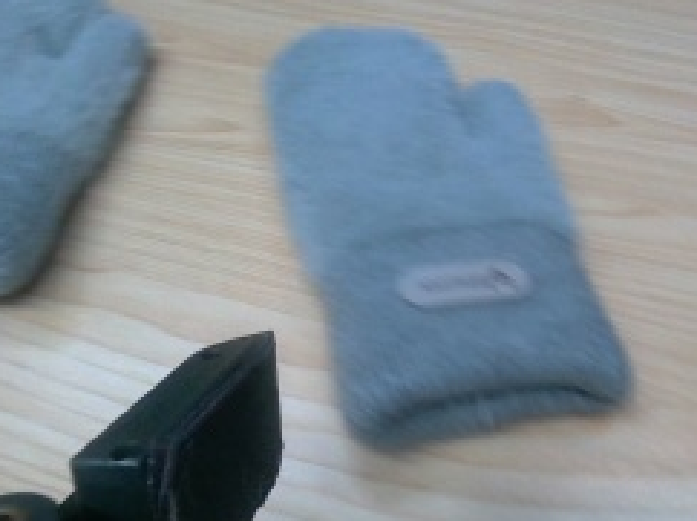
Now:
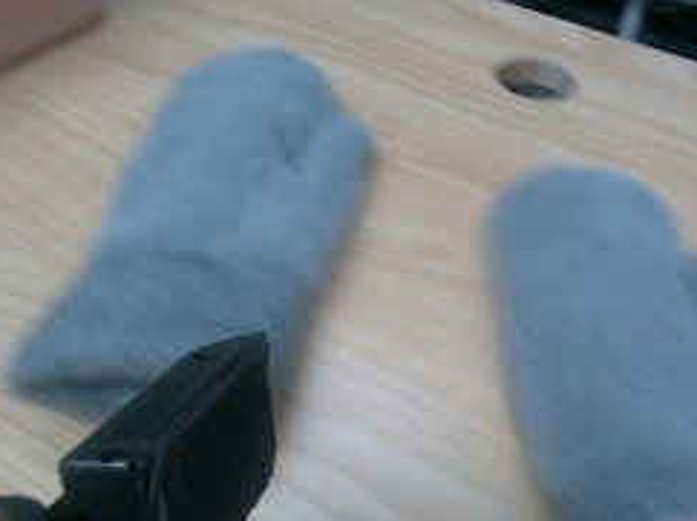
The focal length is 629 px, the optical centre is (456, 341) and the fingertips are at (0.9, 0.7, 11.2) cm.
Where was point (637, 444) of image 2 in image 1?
[390, 219]
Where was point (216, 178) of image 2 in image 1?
out of view
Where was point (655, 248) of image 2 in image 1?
[421, 78]
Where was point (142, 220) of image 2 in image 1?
out of view
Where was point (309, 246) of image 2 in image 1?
[71, 120]
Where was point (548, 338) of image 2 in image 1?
[311, 158]
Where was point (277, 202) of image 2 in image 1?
[35, 87]
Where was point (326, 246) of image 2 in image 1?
[95, 122]
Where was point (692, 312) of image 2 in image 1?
[457, 124]
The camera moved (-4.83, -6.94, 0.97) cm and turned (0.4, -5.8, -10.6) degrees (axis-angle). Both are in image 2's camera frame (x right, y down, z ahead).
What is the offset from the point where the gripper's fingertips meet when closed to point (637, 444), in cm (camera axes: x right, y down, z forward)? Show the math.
In image 1: (390, 219)
Lens distortion: small
Corrected for the turn = (390, 219) rotated by (-0.4, 5.8, 10.6) degrees = (477, 220)
Shift in y = 220 - 444 = -224 px
Pixels from centre = 220 - 341 = -121 px
Depth = (focal length * move down - pixels from centre * move ahead) / shift = (629 * (-6.94) - (-121) * 0.97) / (-224) = (-4365.26 - (-117.37)) / (-224) = -4247.89 / (-224) = 19.0 cm
Right of the camera = (x - centre x) * depth / focal length = (637 - 456) * 19.0 / 629 = 5.5 cm
Down from the camera = (y - centre y) * depth / focal length = (444 - 341) * 19.0 / 629 = 3.1 cm
From the fingertips = (right, down, depth) - fingertips = (5.5, 3.1, 19.0) - (0.9, 0.7, 11.2) = (4.6, 2.4, 7.8) cm
Between the fingers? no
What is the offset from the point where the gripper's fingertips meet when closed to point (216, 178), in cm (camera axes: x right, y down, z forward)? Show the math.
In image 1: out of view, so can't triangulate
Estimated depth ≈ 24.9 cm
Right of the camera = (x - centre x) * depth / focal length = (216 - 456) * 24.9 / 629 = -9.5 cm
Down from the camera = (y - centre y) * depth / focal length = (178 - 341) * 24.9 / 629 = -6.5 cm
From the fingertips = (right, down, depth) - fingertips = (-9.5, -6.5, 24.9) - (0.9, 0.7, 11.2) = (-10.4, -7.2, 13.7) cm
Between the fingers? no
